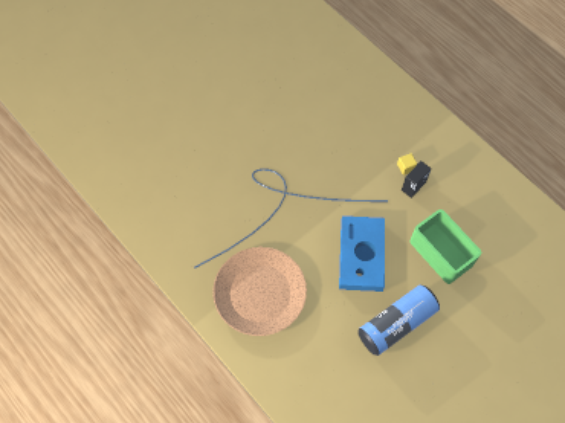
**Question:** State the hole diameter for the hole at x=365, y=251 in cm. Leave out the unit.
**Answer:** 3.7

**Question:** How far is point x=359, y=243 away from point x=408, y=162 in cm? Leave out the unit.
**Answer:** 18.0

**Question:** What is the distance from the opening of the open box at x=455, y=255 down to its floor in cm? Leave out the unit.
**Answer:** 5.0

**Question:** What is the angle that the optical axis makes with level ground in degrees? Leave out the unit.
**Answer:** 65

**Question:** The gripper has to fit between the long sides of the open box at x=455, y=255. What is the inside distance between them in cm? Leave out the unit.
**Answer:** 5.3

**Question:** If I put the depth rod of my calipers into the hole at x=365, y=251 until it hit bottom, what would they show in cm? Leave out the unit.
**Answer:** 2.3

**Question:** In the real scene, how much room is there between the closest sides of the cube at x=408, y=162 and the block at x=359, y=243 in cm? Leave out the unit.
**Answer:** 10.5

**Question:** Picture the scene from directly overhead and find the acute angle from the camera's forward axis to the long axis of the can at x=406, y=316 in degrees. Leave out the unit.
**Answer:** 57

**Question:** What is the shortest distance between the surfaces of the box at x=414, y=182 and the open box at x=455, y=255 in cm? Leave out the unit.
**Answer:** 5.9

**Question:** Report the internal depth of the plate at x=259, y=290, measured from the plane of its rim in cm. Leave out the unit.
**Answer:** 1.5

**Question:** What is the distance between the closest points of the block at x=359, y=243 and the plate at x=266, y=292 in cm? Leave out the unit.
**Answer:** 5.6

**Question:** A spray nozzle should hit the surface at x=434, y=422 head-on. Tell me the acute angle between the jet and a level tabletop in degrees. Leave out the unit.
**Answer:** 90

